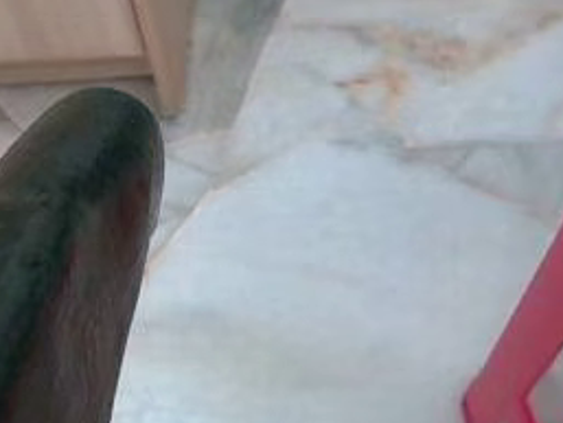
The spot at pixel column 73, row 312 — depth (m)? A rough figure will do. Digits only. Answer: 0.07
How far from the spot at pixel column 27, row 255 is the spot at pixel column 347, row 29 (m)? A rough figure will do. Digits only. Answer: 0.93
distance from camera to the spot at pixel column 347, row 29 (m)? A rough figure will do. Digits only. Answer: 0.97
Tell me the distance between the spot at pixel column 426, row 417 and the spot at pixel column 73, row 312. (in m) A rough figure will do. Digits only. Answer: 0.67
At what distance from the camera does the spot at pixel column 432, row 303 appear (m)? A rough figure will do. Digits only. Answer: 0.77
